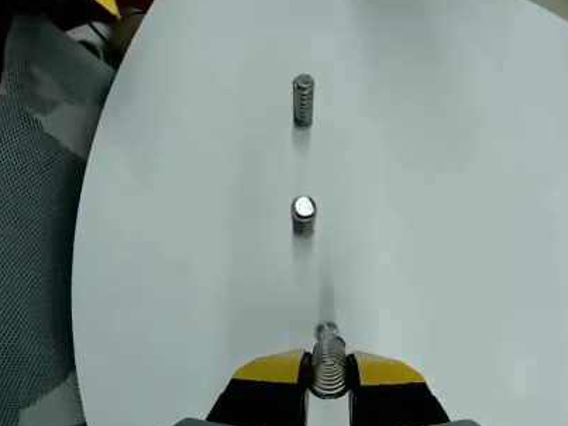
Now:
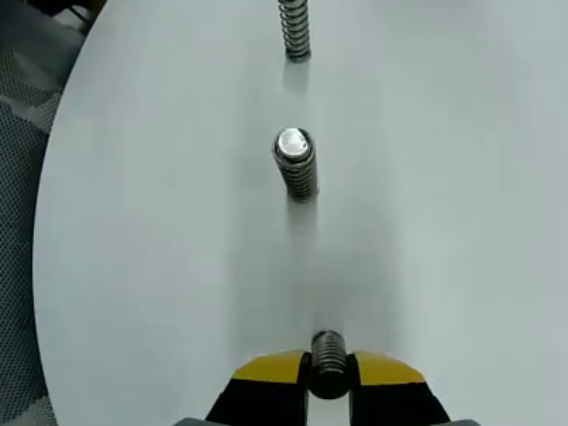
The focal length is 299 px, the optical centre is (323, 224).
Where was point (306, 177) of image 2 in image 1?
[309, 224]
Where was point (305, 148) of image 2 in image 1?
[311, 210]
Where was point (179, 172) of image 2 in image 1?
[211, 208]
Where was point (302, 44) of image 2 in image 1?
[307, 116]
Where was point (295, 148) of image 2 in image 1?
[305, 210]
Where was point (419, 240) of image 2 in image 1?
[384, 267]
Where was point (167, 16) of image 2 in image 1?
[193, 65]
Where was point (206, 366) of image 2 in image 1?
[227, 352]
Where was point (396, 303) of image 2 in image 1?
[366, 311]
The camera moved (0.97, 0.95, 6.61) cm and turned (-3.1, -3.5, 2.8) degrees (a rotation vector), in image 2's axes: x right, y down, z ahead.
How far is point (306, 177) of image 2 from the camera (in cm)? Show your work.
In image 1: (309, 224)
Lens distortion: small
Corrected for the turn = (309, 224) rotated by (3.1, 3.5, -2.8) degrees = (327, 208)
Parallax in y = 208 − 177 = 31 px
Pixels from centre = 208 − 224 = -16 px
Depth = (focal length × move down − pixels from centre × move ahead) ÷ parallax = (299 × 0.95 − (-16) × 6.61) ÷ 31 = (284.05 − (-105.76)) ÷ 31 = 389.81 ÷ 31 = 12.6 cm
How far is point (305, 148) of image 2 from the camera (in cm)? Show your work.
In image 1: (311, 210)
Lens distortion: small
Corrected for the turn = (311, 210) rotated by (3.1, 3.5, -2.8) degrees = (328, 194)
Parallax in y = 194 − 148 = 46 px
Pixels from centre = 194 − 224 = -30 px
Depth = (focal length × move down − pixels from centre × move ahead) ÷ parallax = (299 × 0.95 − (-30) × 6.61) ÷ 46 = (284.05 − (-198.3)) ÷ 46 = 482.35 ÷ 46 = 10.5 cm
